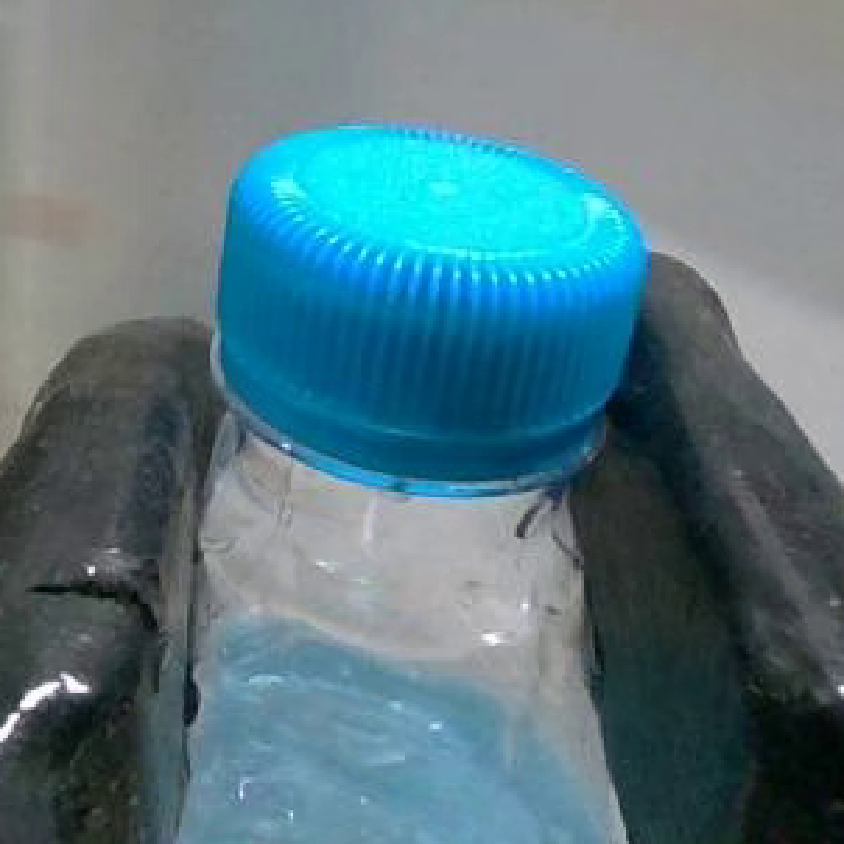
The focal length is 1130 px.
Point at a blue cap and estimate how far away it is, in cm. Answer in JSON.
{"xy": [431, 294], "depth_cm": 6.7}
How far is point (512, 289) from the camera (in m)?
0.067
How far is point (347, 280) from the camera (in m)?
0.068
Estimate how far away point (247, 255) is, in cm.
7.5
